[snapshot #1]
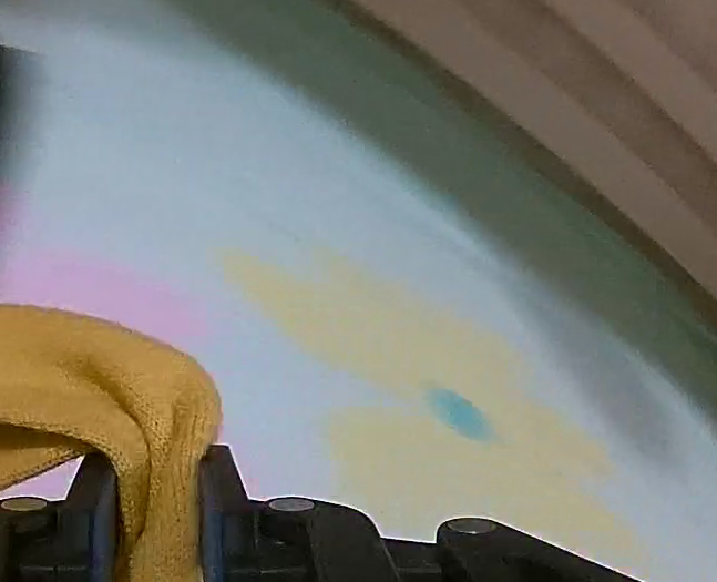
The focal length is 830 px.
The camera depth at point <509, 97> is 96.3 cm.
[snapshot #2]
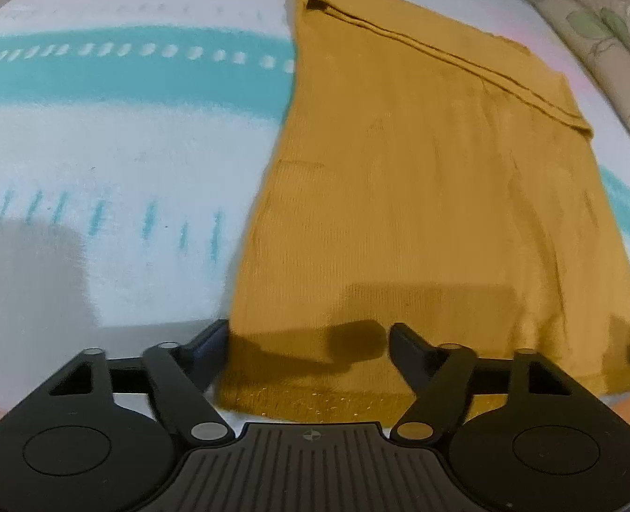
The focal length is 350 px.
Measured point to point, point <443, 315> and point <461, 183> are 8.9 cm apart.
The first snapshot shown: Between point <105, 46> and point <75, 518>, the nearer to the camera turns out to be point <75, 518>.
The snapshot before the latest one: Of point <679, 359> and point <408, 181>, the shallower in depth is point <408, 181>.
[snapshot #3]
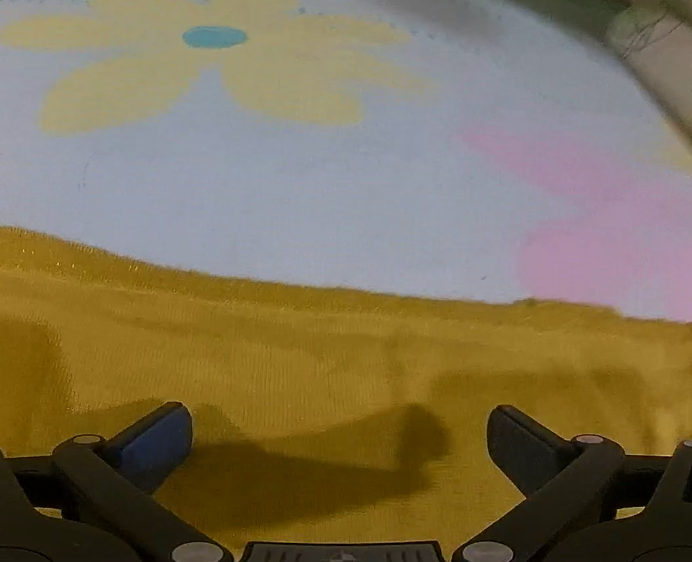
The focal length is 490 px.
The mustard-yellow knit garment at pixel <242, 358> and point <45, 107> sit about 18.7 cm from each other.
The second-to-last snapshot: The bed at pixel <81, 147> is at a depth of 14.6 cm.
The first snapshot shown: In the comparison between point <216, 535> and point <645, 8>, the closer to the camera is point <216, 535>.
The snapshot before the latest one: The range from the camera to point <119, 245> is 13.5 cm.
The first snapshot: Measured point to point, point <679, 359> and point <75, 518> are 91.6 cm apart.
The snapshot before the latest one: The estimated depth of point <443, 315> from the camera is 16.3 cm.
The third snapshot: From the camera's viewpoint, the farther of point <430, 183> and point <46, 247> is point <430, 183>.
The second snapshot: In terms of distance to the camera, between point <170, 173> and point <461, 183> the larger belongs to point <461, 183>.
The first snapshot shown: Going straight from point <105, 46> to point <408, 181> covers 29.0 cm.
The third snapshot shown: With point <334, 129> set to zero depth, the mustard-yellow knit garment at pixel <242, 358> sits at -9.7 cm.
